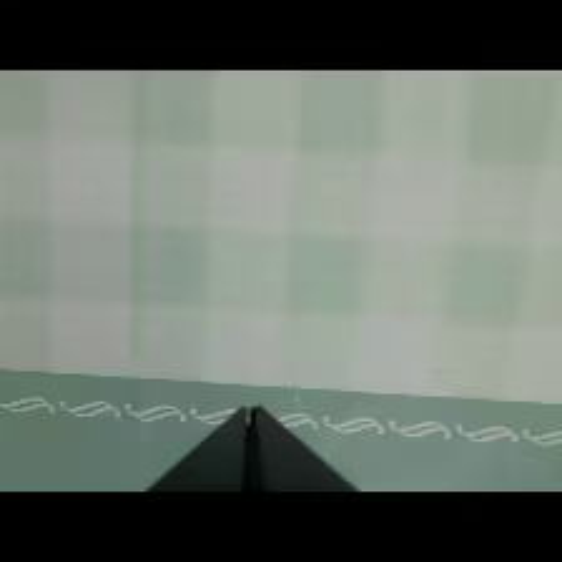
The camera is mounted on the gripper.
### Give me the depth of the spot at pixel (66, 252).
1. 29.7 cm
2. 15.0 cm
1

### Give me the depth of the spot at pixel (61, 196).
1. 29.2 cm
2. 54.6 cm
1

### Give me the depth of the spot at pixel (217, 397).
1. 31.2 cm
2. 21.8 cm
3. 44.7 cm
1

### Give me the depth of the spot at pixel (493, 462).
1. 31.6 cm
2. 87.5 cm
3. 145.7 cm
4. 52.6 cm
1

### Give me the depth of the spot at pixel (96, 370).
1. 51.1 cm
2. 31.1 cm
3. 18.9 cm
2

